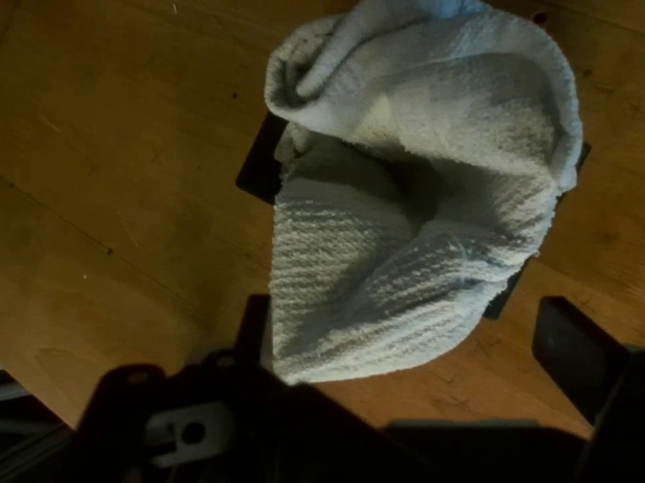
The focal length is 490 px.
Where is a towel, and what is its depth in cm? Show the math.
Position in the image: (345, 261)
Edges: (278, 193), (574, 186)
Apparent span = sqrt((574 - 278)^2 + (193 - 186)^2) = 296 px
Physical span ≈ 11.6 cm
Distance = focal length * physical span / apparent span = 490 * 11.6 / 296 = 19.2 cm
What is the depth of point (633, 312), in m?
0.30
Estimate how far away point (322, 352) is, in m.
0.19
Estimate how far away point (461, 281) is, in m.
0.18
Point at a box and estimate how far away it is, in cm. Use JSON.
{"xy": [260, 162], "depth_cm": 25.0}
